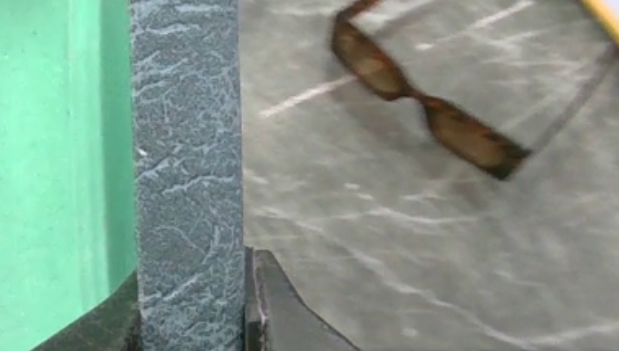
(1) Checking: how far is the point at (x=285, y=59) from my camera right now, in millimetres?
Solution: 475 mm
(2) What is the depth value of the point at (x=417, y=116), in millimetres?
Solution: 464 mm
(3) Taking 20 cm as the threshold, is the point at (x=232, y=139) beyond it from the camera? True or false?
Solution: false
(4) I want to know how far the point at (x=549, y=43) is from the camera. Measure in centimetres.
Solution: 49.6 cm
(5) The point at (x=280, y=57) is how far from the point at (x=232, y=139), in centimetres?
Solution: 38.5 cm
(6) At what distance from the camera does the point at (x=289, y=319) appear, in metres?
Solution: 0.099 m
